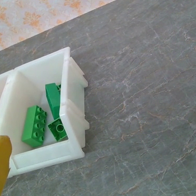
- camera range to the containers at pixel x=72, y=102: 301 millimetres
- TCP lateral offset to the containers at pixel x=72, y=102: Left by 62 millimetres
